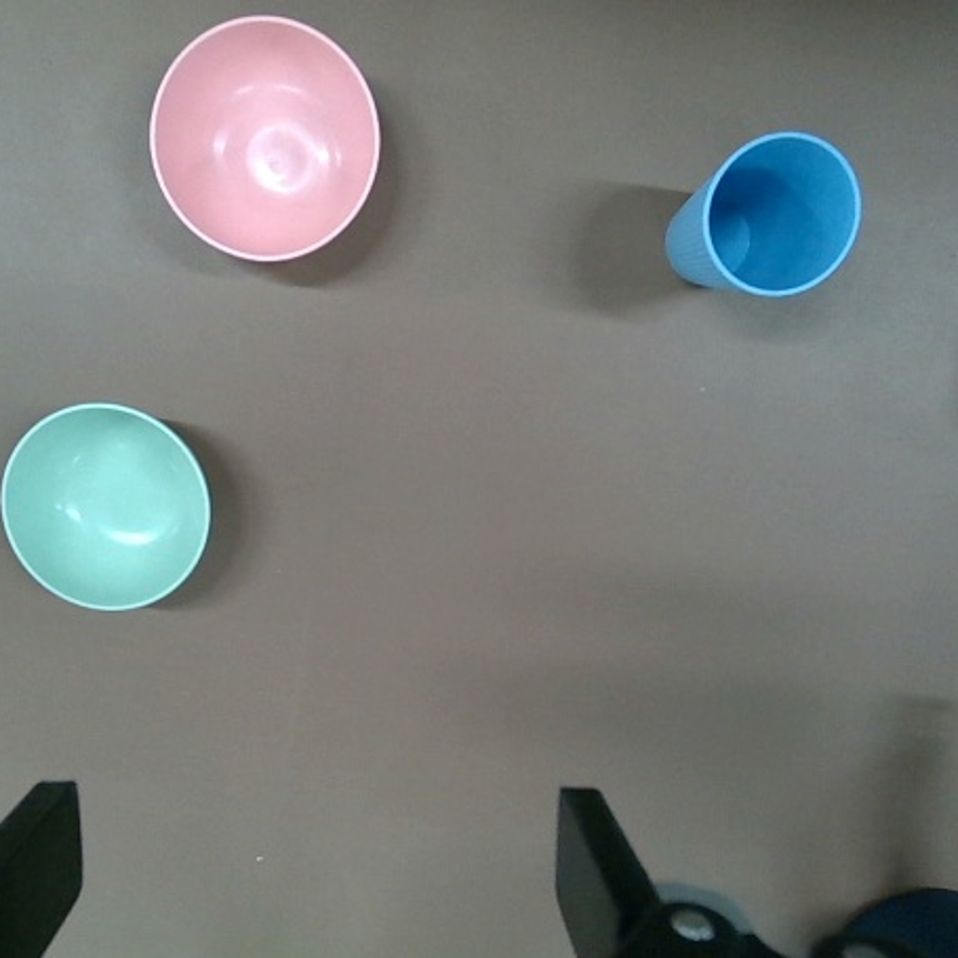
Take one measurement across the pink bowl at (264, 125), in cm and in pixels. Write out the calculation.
Actual size ≈ 13.6 cm
Opposite edges: (150, 138), (377, 138)
Size in the image = 377 − 150 = 227 px
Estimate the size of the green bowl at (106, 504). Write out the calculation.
Actual size ≈ 13.2 cm
Opposite edges: (1, 507), (209, 507)
Size in the image = 209 − 1 = 208 px
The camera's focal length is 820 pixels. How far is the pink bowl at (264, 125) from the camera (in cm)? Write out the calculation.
Depth = focal length × actual size ÷ size in the image = 820 × 13.6 ÷ 227 = 49.1 cm
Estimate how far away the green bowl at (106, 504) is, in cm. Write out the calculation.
Depth = focal length × actual size ÷ size in the image = 820 × 13.2 ÷ 208 = 52.0 cm
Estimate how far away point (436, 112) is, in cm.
52.0
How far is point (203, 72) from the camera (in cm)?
48.8
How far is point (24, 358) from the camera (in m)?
0.56
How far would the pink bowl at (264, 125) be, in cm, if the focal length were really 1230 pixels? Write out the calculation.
Depth = focal length × actual size ÷ size in the image = 1230 × 13.6 ÷ 227 = 73.7 cm
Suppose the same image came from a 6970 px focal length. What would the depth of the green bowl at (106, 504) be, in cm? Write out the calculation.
Depth = focal length × actual size ÷ size in the image = 6970 × 13.2 ÷ 208 = 442.3 cm
